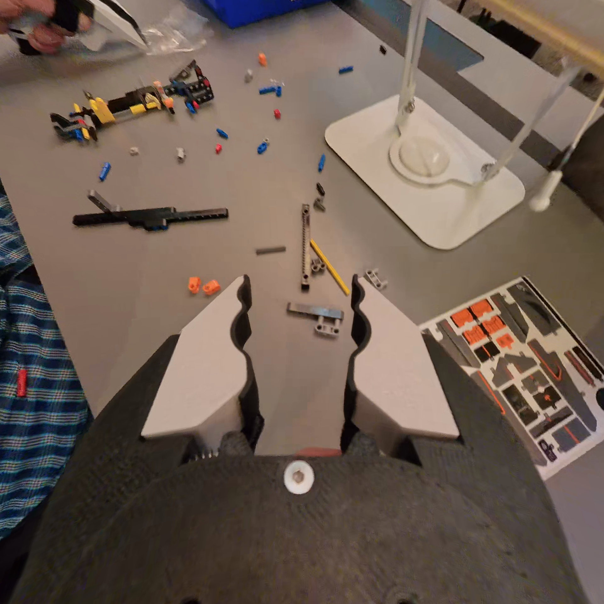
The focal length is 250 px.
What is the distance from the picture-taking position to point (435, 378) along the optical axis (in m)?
0.075

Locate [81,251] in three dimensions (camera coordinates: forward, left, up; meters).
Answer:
(0.260, 0.226, 0.052)

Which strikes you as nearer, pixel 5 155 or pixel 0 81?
pixel 5 155

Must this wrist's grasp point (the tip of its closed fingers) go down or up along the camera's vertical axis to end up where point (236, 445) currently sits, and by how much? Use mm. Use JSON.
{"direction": "down", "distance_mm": 47}

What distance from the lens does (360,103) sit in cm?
36.3

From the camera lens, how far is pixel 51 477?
0.230 meters

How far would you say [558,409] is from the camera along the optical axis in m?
0.226

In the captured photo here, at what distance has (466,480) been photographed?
0.173 feet

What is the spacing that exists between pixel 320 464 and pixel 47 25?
58.7cm

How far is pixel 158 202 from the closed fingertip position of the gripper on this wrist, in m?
0.232

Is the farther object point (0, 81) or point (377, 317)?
point (0, 81)

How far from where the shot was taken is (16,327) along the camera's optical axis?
243 mm

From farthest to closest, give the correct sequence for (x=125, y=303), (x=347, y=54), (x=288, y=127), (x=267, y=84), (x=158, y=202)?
(x=347, y=54) → (x=267, y=84) → (x=288, y=127) → (x=158, y=202) → (x=125, y=303)

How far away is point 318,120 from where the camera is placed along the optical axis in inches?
13.64

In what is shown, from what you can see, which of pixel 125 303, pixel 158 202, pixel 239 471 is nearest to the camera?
pixel 239 471

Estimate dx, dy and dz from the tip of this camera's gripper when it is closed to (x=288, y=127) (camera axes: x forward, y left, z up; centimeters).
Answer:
(18.7, 1.8, 21.9)

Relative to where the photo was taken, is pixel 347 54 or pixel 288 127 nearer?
pixel 288 127

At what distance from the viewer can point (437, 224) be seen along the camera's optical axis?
0.290 meters

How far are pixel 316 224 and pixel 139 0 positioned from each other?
53.5cm

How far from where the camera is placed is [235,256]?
267mm

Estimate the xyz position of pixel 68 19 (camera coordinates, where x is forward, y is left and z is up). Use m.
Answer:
(0.322, 0.298, 0.359)

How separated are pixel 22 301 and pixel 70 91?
0.984 ft

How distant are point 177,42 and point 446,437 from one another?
0.592m

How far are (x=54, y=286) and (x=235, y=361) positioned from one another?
10.88 inches

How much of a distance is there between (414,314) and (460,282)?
0.216ft

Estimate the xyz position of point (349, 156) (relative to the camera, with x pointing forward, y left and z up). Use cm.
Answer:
(32.1, -6.0, 18.5)

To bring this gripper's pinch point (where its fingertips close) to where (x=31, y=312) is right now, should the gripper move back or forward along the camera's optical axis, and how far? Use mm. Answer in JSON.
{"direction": "forward", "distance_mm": 102}
